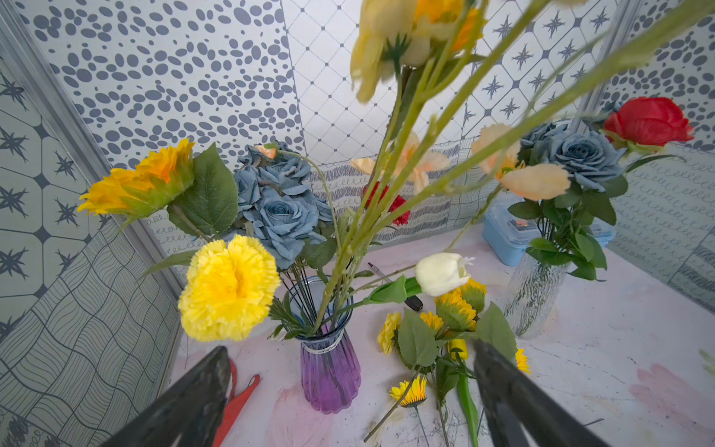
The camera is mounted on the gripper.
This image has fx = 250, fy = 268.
Query: Can you tell me whether the small sunflower at <415, 398> or the low sunflower at <135, 193> is closer to the gripper's fingertips?
Result: The low sunflower.
Query: Hey, in this wrist-cam shot, is the yellow carnation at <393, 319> down or up from the low sunflower at <135, 193>?
Result: Down.
Query: Toward which side of the frame must the low sunflower at <135, 193> be moved to get to the yellow carnation? Say left or right.
Result: Right.
Query: To get to the purple vase in this view, which way must the low sunflower at <135, 193> slide, left or right?
Result: Right.
